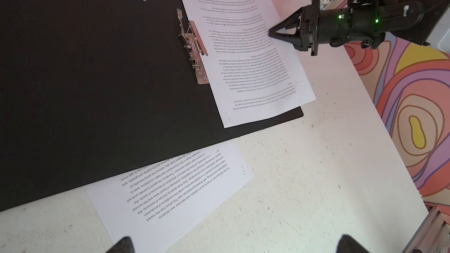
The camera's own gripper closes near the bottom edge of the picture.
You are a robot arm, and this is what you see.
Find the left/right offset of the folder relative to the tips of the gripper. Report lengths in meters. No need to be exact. Left 0.18 metres
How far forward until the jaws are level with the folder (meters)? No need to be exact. 0.20 metres
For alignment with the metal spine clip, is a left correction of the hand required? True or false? True
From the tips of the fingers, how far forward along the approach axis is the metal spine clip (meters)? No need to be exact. 0.34 metres
